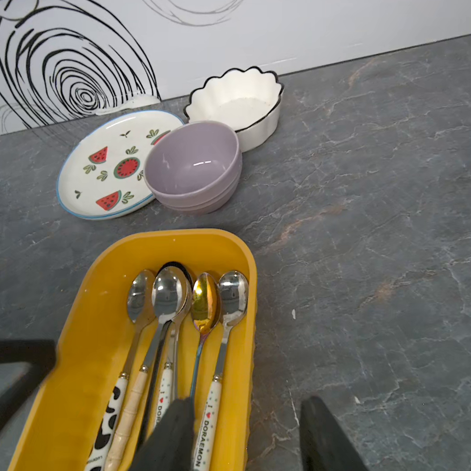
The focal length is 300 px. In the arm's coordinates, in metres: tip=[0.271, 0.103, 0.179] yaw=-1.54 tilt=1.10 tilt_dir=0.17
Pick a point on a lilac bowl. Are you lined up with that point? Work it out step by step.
Lilac bowl: pixel (193, 165)
Spot straight below the gripper: (302, 449)
Offset right in the image ≈ -0.107 m
Offset up in the image ≈ 0.284 m
Image right, in the arm's axes = (cos(yaw), sin(yaw)) = (cos(-1.54), sin(-1.54)) = (0.031, -1.000)
Image up, in the arm's axes = (-sin(yaw), cos(yaw)) = (1.000, 0.031)
Move = offset right × image right + offset up × image up = -0.107 × (0.031, -1.000) + 0.284 × (1.000, 0.031) = (0.281, 0.116) m
New position = tip + move = (0.271, 0.103) + (0.281, 0.116) = (0.552, 0.219) m
Distance to move = √(0.281² + 0.116²) = 0.304 m
Lined up (within 0.02 m)? 0.304 ≥ 0.02, so no
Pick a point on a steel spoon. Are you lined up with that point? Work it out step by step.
Steel spoon: pixel (139, 304)
Spot straight below the gripper: (302, 449)
Offset right in the image ≈ -0.149 m
Offset up in the image ≈ 0.113 m
Image right, in the arm's axes = (cos(yaw), sin(yaw)) = (cos(-1.54), sin(-1.54)) = (0.031, -1.000)
Image up, in the arm's axes = (-sin(yaw), cos(yaw)) = (1.000, 0.031)
Move = offset right × image right + offset up × image up = -0.149 × (0.031, -1.000) + 0.113 × (1.000, 0.031) = (0.108, 0.153) m
New position = tip + move = (0.271, 0.103) + (0.108, 0.153) = (0.379, 0.256) m
Distance to move = √(0.108² + 0.153²) = 0.187 m
Lined up (within 0.02 m)? 0.187 ≥ 0.02, so no
